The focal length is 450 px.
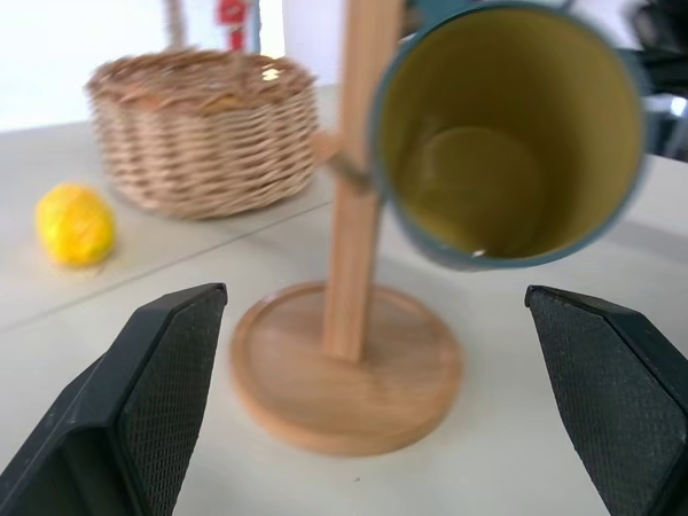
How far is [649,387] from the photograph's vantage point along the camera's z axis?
0.212 ft

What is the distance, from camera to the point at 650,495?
0.207ft

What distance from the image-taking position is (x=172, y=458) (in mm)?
72

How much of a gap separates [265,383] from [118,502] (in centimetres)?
16.8

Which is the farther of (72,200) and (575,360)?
(72,200)

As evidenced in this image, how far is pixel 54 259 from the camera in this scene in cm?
34.1

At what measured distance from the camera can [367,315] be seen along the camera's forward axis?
225 millimetres

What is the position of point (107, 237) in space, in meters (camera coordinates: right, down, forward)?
(-0.171, -0.015, 0.325)

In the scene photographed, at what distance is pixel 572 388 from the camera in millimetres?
84

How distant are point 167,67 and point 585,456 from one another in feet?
1.587

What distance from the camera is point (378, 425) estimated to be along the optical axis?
21.0 cm

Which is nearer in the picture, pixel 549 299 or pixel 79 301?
pixel 549 299

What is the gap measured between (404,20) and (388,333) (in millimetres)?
163

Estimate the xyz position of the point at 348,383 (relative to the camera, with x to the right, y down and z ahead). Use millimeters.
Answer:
(2, 64, 230)

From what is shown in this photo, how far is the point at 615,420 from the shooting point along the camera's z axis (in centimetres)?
7.1

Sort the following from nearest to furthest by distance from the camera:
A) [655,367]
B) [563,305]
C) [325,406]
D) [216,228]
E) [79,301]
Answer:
[655,367], [563,305], [325,406], [79,301], [216,228]

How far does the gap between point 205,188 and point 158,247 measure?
2.36 inches

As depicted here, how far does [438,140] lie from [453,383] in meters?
0.125

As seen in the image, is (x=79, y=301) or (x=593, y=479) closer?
(x=593, y=479)

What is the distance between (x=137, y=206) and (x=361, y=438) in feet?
1.017

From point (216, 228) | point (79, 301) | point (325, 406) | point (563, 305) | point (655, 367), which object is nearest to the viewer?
point (655, 367)

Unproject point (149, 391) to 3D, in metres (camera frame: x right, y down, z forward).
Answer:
(-0.028, 0.019, 0.064)

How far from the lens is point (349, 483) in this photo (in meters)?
0.195
